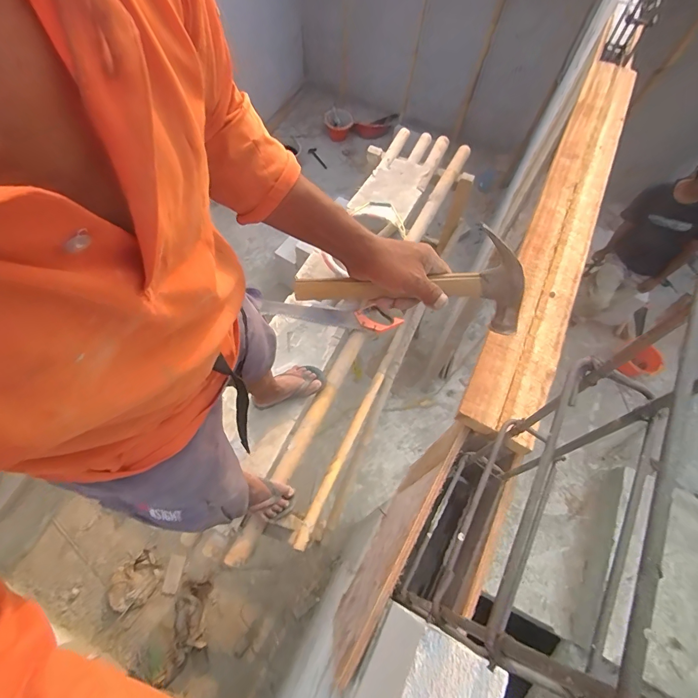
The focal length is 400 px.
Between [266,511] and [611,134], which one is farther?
[266,511]

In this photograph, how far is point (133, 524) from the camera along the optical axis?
2.369 meters

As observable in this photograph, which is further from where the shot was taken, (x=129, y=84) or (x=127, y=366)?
(x=127, y=366)

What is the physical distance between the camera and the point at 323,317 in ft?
4.559

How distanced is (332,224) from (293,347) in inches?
37.45

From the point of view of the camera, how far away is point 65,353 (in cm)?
19.5

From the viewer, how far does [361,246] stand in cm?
43.6

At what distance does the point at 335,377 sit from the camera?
1325 millimetres

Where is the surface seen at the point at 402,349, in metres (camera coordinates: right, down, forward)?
(0.264, 0.004, 1.958)

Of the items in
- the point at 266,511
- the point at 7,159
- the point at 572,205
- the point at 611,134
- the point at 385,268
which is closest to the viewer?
the point at 7,159

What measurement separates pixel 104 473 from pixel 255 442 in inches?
31.55

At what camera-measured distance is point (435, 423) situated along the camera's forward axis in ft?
8.550

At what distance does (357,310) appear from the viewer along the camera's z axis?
138.6cm

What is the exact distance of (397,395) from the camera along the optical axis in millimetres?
2830

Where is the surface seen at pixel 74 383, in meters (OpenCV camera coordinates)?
(-0.146, 0.018, 0.211)

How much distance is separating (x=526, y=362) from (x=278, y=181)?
0.444 meters

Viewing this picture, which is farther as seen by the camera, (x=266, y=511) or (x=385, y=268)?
(x=266, y=511)

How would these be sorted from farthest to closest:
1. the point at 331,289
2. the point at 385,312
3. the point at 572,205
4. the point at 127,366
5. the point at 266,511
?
1. the point at 385,312
2. the point at 266,511
3. the point at 572,205
4. the point at 331,289
5. the point at 127,366

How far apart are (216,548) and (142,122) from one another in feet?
3.707

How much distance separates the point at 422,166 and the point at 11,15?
5.959ft

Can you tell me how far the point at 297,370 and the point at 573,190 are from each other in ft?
2.813

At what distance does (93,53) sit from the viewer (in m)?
0.142

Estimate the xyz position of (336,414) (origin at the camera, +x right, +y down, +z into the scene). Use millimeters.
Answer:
(-87, 462, 2796)
